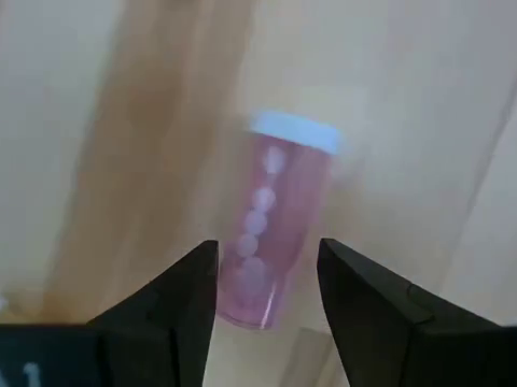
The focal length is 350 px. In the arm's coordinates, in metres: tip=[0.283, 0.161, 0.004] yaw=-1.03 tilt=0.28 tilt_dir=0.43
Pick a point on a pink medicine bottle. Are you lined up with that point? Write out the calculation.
Pink medicine bottle: pixel (267, 219)
Where the gripper would land: (267, 248)
Offset right in the image ~ -0.001 m
Offset up in the image ~ 0.010 m
Image right, in the arm's axes = (cos(yaw), sin(yaw)) = (cos(-1.03), sin(-1.03)) = (0.515, -0.857)
Image up, in the arm's axes = (-sin(yaw), cos(yaw)) = (0.857, 0.515)
Move = offset right * image right + offset up * image up = -0.001 * (0.515, -0.857) + 0.010 * (0.857, 0.515) = (0.008, 0.006) m
New position = tip + move = (0.283, 0.161) + (0.008, 0.006) = (0.291, 0.167) m
Length of the move = sqrt(0.008**2 + 0.006**2) = 0.010 m
Lined up (within 0.02 m)? 0.010 < 0.02, so yes
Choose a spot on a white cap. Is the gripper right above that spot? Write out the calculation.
White cap: pixel (295, 131)
Where the gripper would land: (267, 248)
Offset right in the image ~ 0.008 m
Offset up in the image ~ 0.039 m
Image right, in the arm's axes = (cos(yaw), sin(yaw)) = (cos(-1.03), sin(-1.03)) = (0.515, -0.857)
Image up, in the arm's axes = (-sin(yaw), cos(yaw)) = (0.857, 0.515)
Move = offset right * image right + offset up * image up = 0.008 * (0.515, -0.857) + 0.039 * (0.857, 0.515) = (0.038, 0.013) m
New position = tip + move = (0.283, 0.161) + (0.038, 0.013) = (0.321, 0.174) m
Length of the move = sqrt(0.038**2 + 0.013**2) = 0.040 m
Lined up (within 0.02 m)? 0.040 >= 0.02, so no
